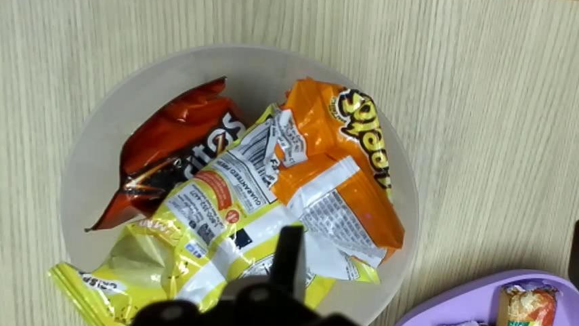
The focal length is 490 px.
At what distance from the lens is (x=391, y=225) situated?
0.218m

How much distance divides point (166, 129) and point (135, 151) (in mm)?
21

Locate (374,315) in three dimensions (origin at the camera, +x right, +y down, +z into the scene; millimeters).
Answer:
(53, 95, 299)

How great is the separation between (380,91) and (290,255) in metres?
0.233

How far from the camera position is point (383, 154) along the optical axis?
240 mm

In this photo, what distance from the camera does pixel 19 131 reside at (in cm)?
36.1

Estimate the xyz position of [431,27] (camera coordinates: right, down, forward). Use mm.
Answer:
(98, -93, 335)

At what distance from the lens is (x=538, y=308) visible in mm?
364

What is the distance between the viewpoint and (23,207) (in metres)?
0.377

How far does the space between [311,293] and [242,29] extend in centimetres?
17.8

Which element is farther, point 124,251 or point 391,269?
point 391,269

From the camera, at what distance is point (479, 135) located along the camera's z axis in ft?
1.166

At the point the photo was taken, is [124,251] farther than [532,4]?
No

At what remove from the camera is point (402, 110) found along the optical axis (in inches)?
13.84

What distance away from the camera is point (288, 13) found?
1.098ft

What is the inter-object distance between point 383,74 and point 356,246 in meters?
0.159

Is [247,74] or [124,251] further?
[247,74]
